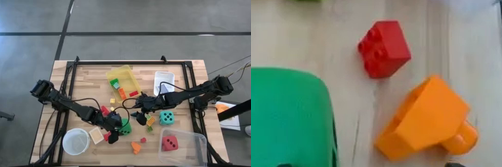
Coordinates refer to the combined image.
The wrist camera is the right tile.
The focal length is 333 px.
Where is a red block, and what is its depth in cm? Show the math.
Position in the image: (383, 46)
Opposite edges: (373, 23), (392, 73)
Span in pixels = √((392 - 373)² + (73 - 23)²) = 53 px
Real span ≈ 4.0 cm
Distance = focal length · real span / span in pixels = 333 · 4.0 / 53 = 25.1 cm
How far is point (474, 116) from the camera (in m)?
0.291
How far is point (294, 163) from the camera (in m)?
0.111
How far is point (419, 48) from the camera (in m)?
0.292
